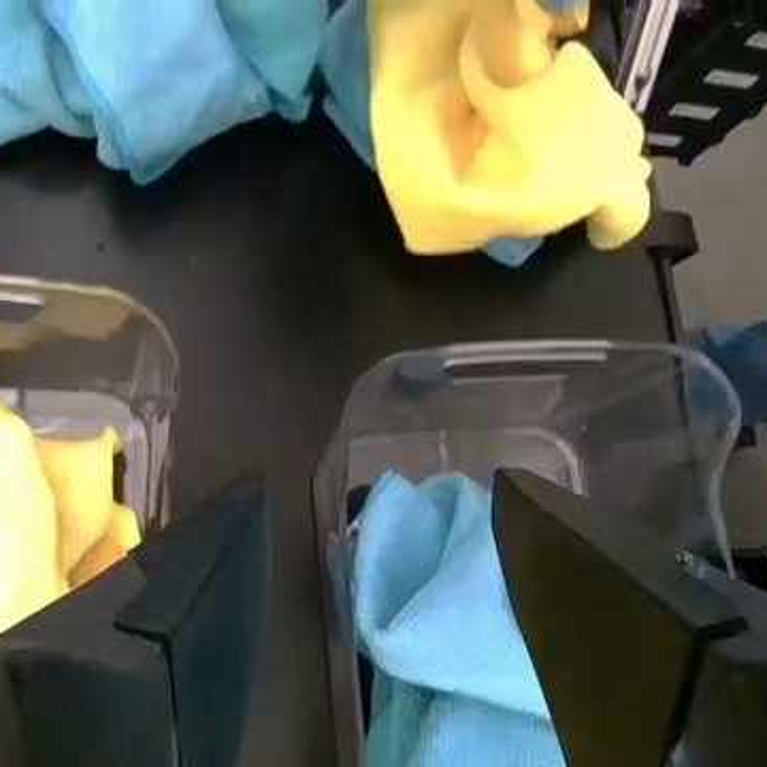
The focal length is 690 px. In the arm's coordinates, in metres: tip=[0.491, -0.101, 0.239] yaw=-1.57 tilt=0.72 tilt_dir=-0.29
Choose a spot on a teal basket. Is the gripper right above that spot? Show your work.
Teal basket: at (531, 395)
Spot straight below the gripper: (225, 589)
Error right in the picture ≈ 0.131 m
Error up in the picture ≈ 0.086 m
Picture right, in the arm's axes = (cos(yaw), sin(yaw)) = (cos(-1.57), sin(-1.57)) = (0.001, -1.000)
Picture up, in the arm's axes = (-sin(yaw), cos(yaw)) = (1.000, 0.001)
Move = error right × picture right + error up × picture up = 0.131 × (0.001, -1.000) + 0.086 × (1.000, 0.001) = (0.086, -0.131) m
Goal = tip + move = (0.491, -0.101) + (0.086, -0.131) = (0.577, -0.232) m
Distance to move = √(0.086² + (-0.131)²) = 0.157 m
Lined up (within 0.02 m)? 0.157 ≥ 0.02, so no
